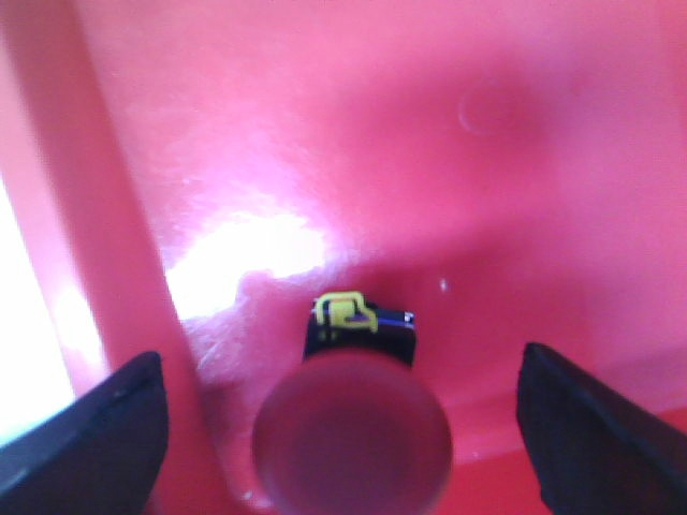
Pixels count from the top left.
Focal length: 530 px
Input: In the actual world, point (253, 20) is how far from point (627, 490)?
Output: Approximately 15.7 cm.
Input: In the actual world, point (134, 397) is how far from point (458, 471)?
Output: Approximately 11.6 cm.
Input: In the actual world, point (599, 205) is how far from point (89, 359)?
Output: Approximately 16.1 cm.
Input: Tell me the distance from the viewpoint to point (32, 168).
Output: Approximately 14.3 cm.
